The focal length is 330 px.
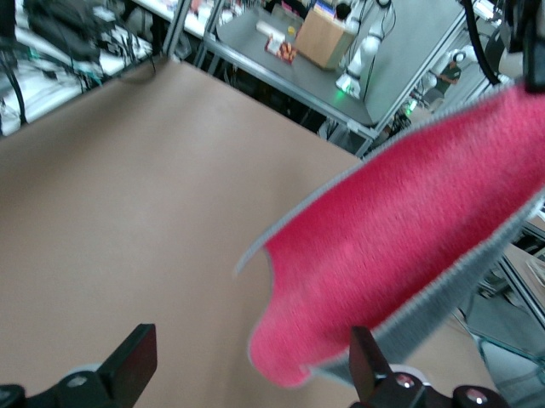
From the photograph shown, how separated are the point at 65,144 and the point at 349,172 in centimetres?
68.5

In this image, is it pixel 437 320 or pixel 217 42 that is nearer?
pixel 437 320

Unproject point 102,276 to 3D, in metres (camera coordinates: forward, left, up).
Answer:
(0.520, 0.274, -0.110)

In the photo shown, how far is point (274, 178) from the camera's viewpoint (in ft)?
3.39

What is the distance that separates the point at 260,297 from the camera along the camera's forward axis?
647mm

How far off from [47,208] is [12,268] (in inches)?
5.06

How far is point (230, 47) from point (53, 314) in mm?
1738

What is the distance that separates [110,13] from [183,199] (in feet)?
3.18

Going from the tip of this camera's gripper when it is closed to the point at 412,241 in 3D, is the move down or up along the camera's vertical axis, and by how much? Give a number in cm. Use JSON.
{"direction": "up", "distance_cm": 4.1}

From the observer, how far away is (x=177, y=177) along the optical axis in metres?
0.80

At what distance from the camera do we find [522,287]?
1.45m

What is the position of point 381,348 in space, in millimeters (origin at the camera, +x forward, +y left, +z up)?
(219, -71, -94)

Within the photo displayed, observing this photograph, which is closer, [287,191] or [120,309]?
[120,309]

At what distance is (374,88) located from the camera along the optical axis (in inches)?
90.48

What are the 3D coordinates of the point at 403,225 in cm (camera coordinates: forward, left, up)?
(20.2, -7.9, -1.1)

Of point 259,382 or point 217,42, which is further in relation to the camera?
point 217,42

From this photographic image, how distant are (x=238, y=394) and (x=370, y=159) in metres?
0.43

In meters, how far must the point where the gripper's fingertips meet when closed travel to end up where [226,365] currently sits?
0.40

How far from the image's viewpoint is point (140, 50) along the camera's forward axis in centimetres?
124.4

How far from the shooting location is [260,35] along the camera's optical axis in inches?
96.09

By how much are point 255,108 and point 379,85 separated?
4.077 feet

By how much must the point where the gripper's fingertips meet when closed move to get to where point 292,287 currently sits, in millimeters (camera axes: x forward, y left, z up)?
(99, -24, -2)

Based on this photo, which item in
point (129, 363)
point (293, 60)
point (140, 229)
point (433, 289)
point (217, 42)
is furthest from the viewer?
point (293, 60)

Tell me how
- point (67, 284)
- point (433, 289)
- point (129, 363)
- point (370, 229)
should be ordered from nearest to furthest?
point (129, 363) < point (433, 289) < point (370, 229) < point (67, 284)

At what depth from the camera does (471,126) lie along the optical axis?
178mm

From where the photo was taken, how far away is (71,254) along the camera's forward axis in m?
0.52

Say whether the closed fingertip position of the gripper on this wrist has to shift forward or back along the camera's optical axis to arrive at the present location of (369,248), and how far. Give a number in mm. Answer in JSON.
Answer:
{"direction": "forward", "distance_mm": 51}
